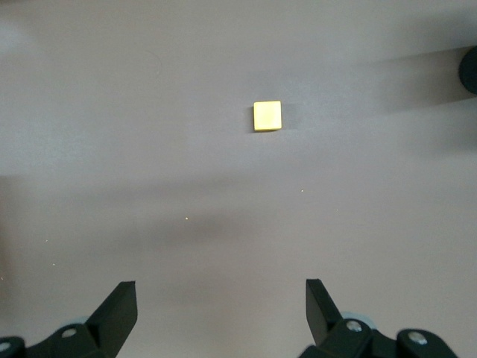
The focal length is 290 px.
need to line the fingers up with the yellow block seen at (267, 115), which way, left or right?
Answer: Right for the yellow block seen at (267, 115).
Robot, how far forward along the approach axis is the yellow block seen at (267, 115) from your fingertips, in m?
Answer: About 0.391 metres, forward only.
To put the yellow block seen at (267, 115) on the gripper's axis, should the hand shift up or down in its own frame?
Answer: Move the gripper up.
